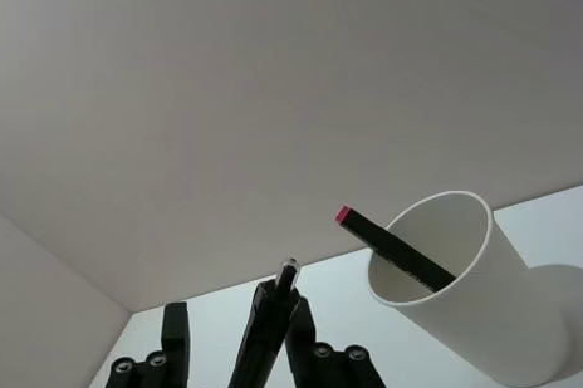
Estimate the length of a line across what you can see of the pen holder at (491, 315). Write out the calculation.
Actual size: about 7.4 cm
Edges: (443, 343), (511, 243)
Size in the image = sqrt((511 - 443)^2 + (343 - 243)^2) = 121 px
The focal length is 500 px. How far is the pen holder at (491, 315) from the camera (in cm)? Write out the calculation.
Depth = focal length * actual size / size in the image = 500 * 7.4 / 121 = 30.6 cm
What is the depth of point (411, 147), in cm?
43.6
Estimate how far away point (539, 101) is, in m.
0.360
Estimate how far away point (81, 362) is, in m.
0.833
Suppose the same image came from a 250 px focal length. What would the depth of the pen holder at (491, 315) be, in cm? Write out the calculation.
Depth = focal length * actual size / size in the image = 250 * 7.4 / 121 = 15.3 cm
